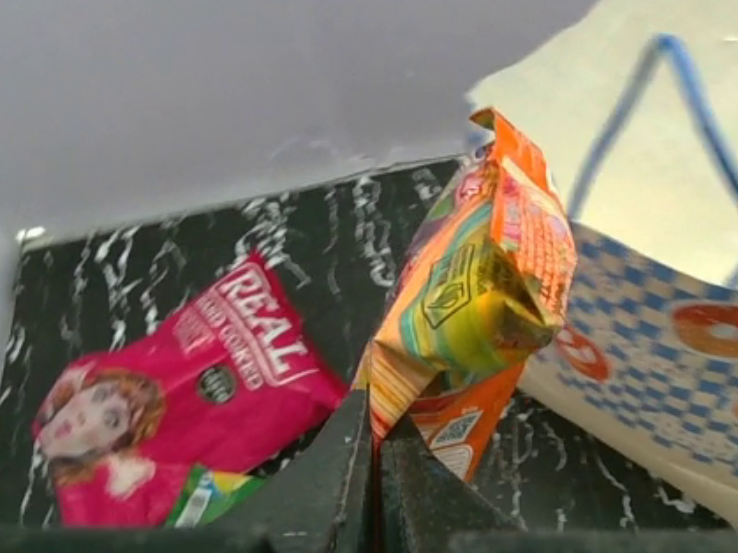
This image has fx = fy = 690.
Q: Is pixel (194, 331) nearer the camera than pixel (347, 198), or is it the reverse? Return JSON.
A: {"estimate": "pixel (194, 331)"}
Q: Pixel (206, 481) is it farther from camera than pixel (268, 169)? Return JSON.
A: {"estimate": false}
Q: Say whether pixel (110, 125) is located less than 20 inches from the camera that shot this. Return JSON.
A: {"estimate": false}
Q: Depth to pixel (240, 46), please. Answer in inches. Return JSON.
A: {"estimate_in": 24.7}
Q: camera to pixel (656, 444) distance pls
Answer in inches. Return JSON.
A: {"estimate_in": 16.9}
